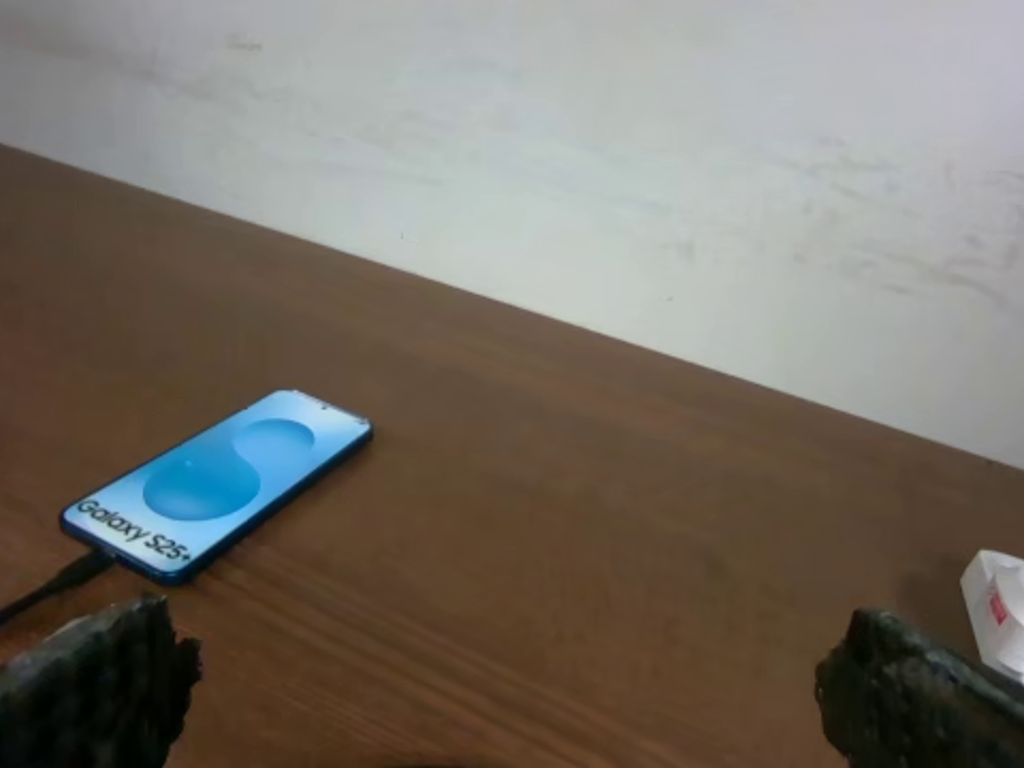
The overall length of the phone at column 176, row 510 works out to 6in.
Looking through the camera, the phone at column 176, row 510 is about 13in away.
